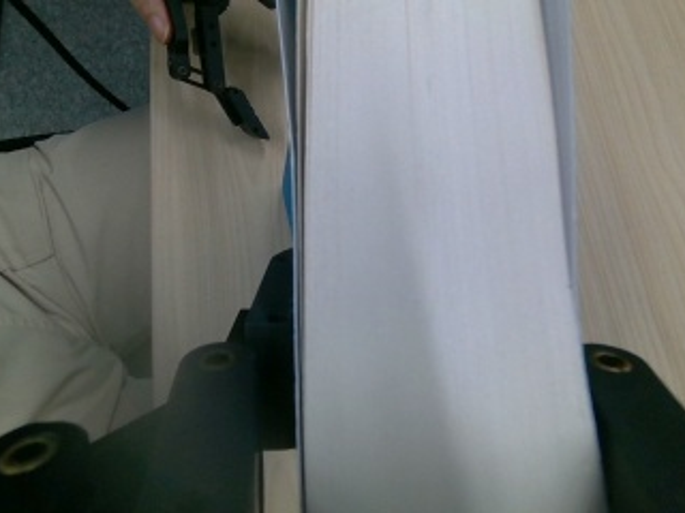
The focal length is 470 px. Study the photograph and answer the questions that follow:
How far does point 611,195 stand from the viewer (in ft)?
1.060

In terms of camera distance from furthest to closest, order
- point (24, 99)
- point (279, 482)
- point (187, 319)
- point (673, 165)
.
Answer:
1. point (24, 99)
2. point (673, 165)
3. point (187, 319)
4. point (279, 482)

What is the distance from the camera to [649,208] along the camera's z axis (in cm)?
32.0

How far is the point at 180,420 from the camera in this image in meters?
0.064

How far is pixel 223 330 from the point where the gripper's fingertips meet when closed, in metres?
0.201

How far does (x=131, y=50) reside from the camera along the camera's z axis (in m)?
1.155

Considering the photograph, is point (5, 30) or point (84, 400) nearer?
point (84, 400)

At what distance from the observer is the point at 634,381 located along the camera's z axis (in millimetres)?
72

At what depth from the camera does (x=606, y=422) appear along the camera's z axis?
0.064 m

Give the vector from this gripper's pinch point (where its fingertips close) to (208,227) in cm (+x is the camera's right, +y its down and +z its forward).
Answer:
(-9.9, -2.6, 20.0)

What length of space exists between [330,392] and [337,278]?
0.62 inches

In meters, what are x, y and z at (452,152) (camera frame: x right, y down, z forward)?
(0.017, -0.016, 0.071)

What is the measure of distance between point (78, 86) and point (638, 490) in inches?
53.38

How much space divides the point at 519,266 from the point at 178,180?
295mm

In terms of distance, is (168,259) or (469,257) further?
(168,259)

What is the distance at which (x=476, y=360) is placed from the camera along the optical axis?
0.065 meters

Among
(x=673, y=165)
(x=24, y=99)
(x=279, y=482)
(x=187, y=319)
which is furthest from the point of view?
(x=24, y=99)

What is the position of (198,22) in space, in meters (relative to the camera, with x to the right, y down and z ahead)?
(-0.086, -0.140, 0.277)

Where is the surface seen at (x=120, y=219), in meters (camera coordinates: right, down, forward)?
(-0.176, -0.030, 0.369)

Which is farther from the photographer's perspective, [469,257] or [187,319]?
[187,319]

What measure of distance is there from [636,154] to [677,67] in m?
0.091

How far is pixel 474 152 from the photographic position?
0.071m

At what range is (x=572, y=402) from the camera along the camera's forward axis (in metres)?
0.064

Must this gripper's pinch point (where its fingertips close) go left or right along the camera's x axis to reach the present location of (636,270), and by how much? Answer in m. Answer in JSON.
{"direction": "right", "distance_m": 0.186}

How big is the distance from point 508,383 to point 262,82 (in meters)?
0.330

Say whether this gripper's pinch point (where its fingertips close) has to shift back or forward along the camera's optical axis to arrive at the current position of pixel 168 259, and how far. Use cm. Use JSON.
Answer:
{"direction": "forward", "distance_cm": 19.2}

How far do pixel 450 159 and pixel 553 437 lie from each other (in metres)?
0.042
